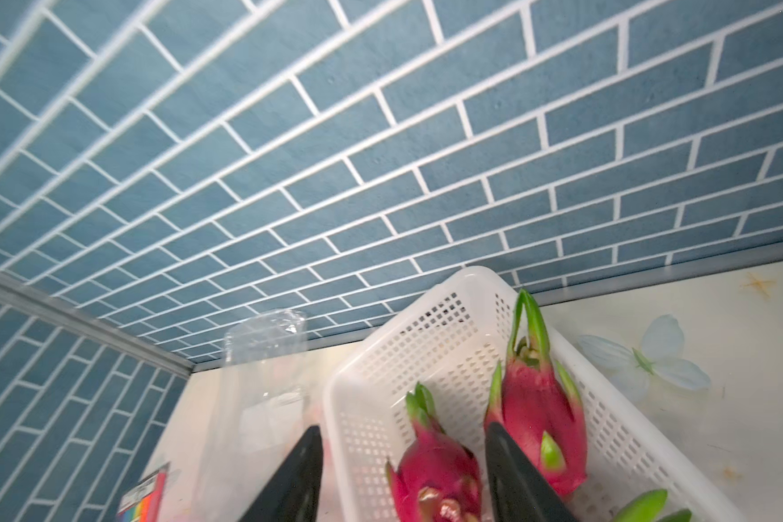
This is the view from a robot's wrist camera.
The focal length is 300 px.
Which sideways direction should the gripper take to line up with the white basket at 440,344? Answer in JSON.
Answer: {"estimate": "right"}
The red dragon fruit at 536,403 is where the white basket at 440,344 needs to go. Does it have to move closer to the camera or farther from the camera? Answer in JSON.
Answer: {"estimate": "closer"}
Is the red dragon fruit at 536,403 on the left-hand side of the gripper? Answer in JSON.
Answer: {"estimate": false}
